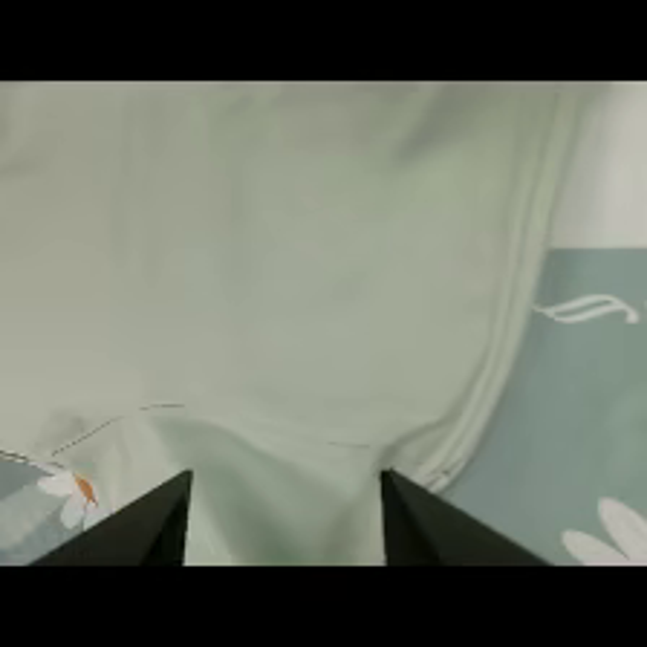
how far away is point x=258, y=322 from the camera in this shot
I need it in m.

0.282

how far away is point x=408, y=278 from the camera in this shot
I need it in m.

0.236

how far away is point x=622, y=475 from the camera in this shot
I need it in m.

0.231

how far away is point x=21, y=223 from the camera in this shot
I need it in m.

0.323

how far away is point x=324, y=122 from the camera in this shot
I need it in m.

0.225

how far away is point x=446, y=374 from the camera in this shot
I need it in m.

0.247

